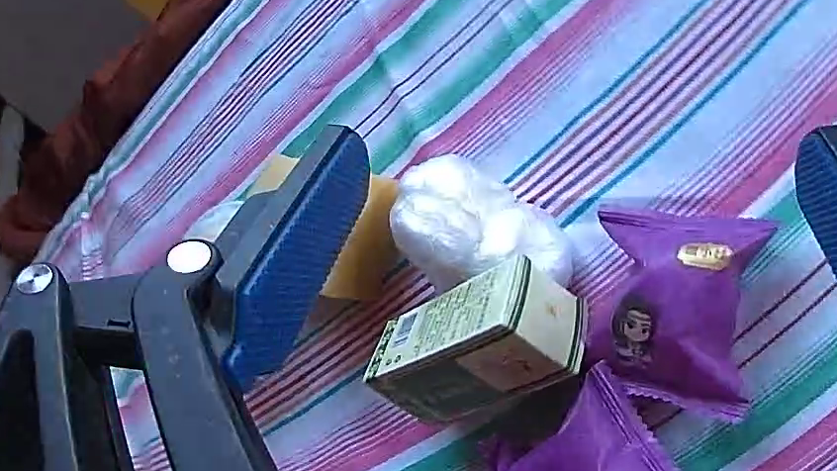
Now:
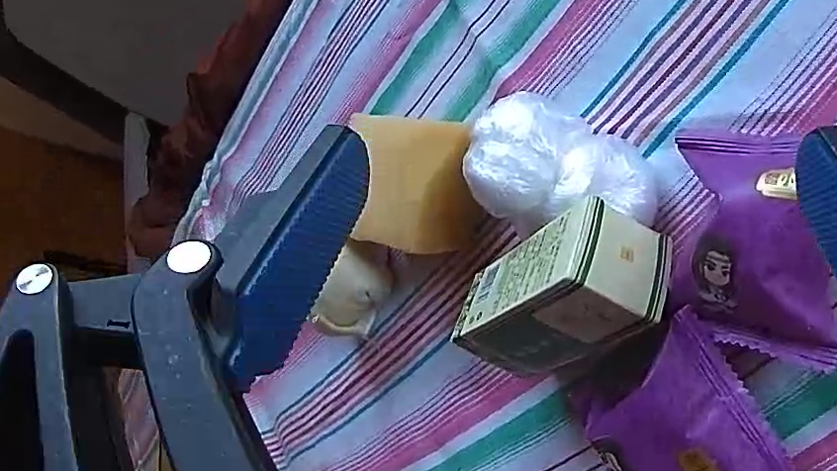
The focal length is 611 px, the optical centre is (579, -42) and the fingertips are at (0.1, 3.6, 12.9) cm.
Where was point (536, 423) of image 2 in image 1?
[434, 470]
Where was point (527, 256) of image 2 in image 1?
[451, 306]
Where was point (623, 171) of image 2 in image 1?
[543, 238]
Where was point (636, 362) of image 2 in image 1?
[551, 410]
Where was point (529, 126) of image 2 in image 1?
[460, 187]
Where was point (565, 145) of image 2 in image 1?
[492, 209]
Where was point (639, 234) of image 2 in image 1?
[559, 293]
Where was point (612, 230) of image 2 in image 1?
[538, 286]
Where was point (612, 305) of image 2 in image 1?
[537, 354]
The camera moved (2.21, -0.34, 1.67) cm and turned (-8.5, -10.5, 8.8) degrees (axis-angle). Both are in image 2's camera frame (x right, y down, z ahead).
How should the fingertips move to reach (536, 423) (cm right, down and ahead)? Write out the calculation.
Match in image 1: (434, 470)
Lens distortion: too large to triangulate
Depth by eye ≈ 17.6 cm
Right of the camera ≈ -1.6 cm
Down from the camera ≈ 17.1 cm
Offset = (right, down, depth) - fingertips = (-1.6, 17.1, 17.6) - (0.1, 3.6, 12.9) = (-1.7, 13.5, 4.7) cm
Between the fingers? no
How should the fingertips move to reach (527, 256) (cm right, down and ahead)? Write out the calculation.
Match in image 1: (451, 306)
Lens distortion: too large to triangulate
Depth by eye ≈ 16.6 cm
Right of the camera ≈ -1.6 cm
Down from the camera ≈ 8.9 cm
Offset = (right, down, depth) - fingertips = (-1.6, 8.9, 16.6) - (0.1, 3.6, 12.9) = (-1.7, 5.3, 3.7) cm
Between the fingers? no
